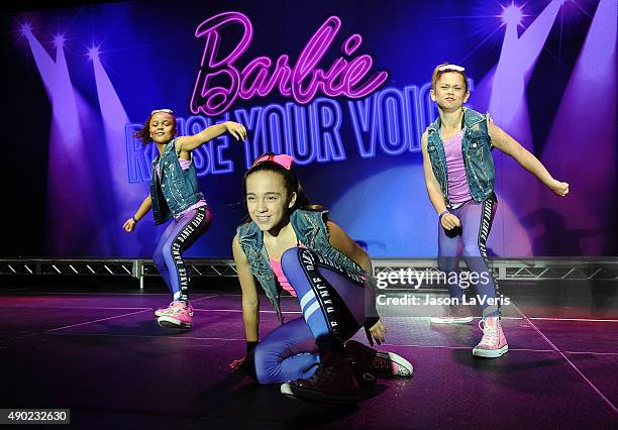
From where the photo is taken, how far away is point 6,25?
7.43 metres

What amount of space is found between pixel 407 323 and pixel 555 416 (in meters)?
1.92

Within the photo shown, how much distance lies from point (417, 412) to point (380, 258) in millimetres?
3884

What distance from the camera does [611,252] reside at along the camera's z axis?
5594 mm

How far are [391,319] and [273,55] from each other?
380 cm

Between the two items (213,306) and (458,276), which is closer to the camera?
(458,276)

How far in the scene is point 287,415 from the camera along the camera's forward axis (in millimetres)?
1666

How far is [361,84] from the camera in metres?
6.16

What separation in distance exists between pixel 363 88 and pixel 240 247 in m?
4.36

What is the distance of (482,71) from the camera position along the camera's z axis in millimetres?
5863

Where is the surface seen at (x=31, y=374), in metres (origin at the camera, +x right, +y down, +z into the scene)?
(-1.07, 0.62, 2.21)

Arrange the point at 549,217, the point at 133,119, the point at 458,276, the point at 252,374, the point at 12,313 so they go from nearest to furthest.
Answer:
the point at 252,374 < the point at 458,276 < the point at 12,313 < the point at 549,217 < the point at 133,119

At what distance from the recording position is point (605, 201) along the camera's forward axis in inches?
220

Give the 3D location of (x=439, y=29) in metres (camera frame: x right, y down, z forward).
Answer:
(1.37, -1.94, 6.00)

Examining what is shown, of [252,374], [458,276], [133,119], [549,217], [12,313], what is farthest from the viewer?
[133,119]

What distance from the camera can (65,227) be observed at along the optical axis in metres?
7.10

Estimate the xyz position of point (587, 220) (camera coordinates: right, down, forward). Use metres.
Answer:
(2.73, 0.05, 5.62)

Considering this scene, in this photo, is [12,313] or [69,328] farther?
[12,313]

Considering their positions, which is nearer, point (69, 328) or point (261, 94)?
point (69, 328)

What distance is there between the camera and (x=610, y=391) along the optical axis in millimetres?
1907

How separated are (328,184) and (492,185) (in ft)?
11.7

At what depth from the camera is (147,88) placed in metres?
6.89

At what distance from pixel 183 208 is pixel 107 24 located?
4.46 metres
